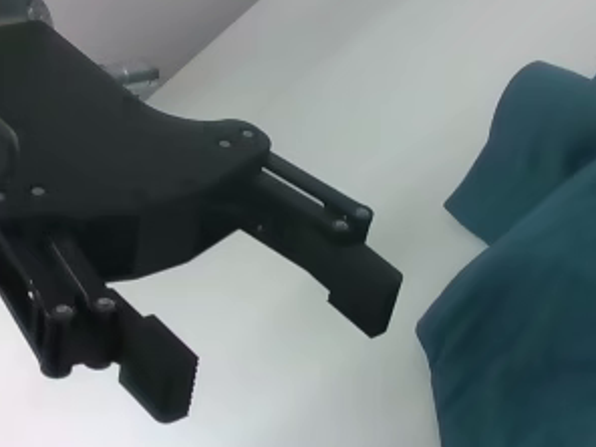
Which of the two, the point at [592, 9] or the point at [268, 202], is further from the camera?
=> The point at [592, 9]
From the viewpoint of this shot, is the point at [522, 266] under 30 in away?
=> Yes
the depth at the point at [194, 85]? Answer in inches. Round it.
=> Around 30 in
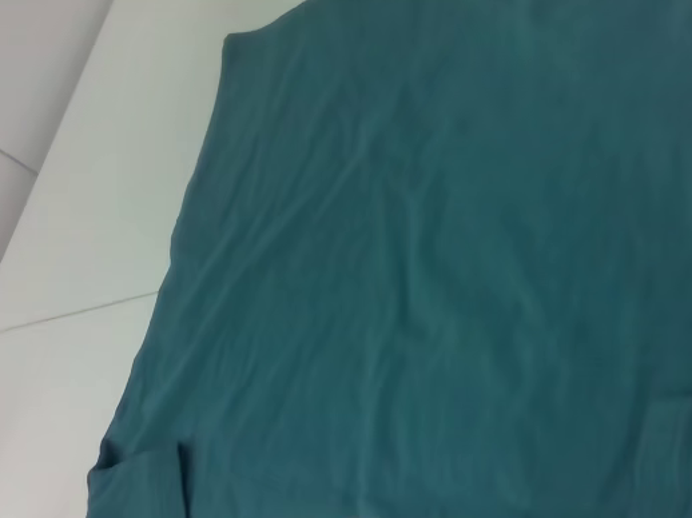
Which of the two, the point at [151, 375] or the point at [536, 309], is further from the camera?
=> The point at [151, 375]
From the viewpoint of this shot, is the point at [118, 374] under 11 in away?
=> No
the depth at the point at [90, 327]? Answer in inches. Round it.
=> Around 28 in
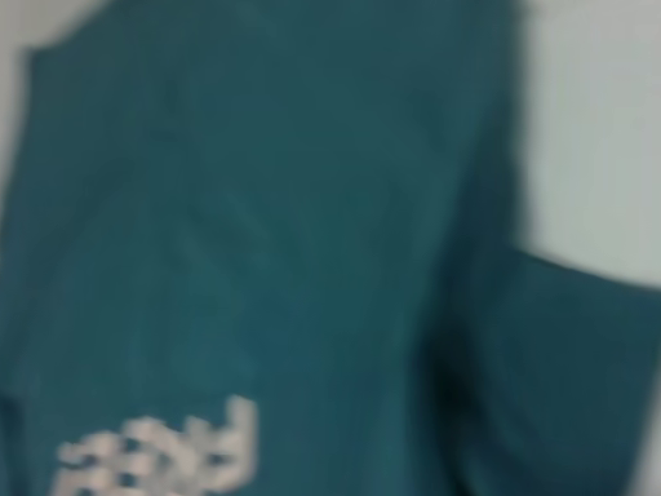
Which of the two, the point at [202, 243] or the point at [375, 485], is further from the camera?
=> The point at [202, 243]
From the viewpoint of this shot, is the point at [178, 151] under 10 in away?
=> No
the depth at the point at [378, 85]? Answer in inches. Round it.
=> Around 19 in
